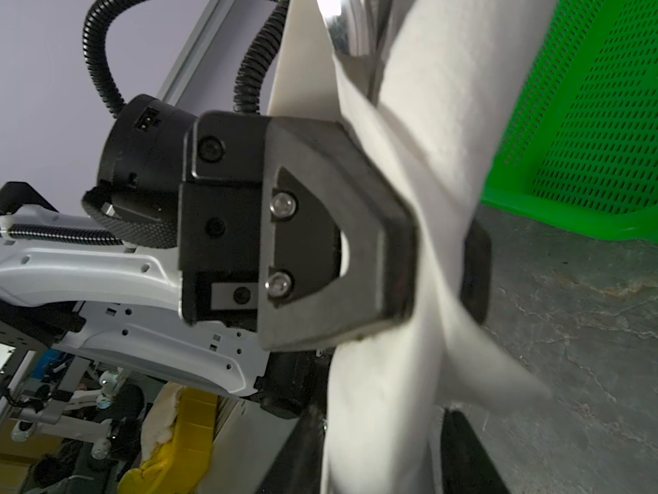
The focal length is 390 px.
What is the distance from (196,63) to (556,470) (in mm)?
670

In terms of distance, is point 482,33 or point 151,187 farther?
point 151,187

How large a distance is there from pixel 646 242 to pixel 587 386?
12.2 centimetres

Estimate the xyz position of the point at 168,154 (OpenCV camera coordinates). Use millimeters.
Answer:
(-76, -43, 197)

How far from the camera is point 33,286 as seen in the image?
0.34 meters

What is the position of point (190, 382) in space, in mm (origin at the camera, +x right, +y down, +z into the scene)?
(-143, 133, 451)

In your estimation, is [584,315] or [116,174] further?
[584,315]

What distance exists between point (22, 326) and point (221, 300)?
0.31 metres

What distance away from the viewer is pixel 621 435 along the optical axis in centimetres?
26.5

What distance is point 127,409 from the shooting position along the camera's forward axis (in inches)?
52.82

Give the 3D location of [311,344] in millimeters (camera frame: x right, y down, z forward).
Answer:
(-3, 21, 95)

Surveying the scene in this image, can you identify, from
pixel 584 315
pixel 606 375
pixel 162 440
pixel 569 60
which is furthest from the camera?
pixel 162 440

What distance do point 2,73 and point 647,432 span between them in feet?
2.79

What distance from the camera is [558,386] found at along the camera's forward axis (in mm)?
315

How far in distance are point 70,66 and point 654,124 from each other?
76.1 cm

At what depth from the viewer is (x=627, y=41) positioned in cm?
36.7

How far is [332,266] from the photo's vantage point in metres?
0.11

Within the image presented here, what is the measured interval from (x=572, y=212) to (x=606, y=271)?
0.10 m

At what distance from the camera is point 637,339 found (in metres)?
0.27

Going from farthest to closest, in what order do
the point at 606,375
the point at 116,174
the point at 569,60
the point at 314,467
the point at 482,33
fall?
the point at 569,60 → the point at 606,375 → the point at 116,174 → the point at 314,467 → the point at 482,33

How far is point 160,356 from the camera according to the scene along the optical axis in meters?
0.42

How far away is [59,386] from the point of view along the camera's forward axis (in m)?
0.87

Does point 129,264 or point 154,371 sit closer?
point 129,264
